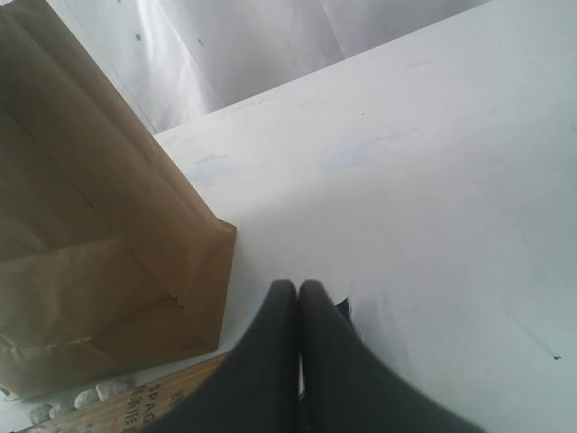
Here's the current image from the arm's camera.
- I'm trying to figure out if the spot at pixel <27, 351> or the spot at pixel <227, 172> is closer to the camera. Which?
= spot at pixel <27, 351>
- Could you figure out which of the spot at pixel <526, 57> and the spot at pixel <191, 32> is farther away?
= spot at pixel <191, 32>
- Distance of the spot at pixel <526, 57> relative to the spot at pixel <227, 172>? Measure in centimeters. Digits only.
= 35.4
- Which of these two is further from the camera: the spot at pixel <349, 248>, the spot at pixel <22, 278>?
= spot at pixel <349, 248>
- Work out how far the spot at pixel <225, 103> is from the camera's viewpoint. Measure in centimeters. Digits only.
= 81.9
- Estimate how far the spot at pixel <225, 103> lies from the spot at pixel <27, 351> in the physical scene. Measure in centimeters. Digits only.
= 57.7
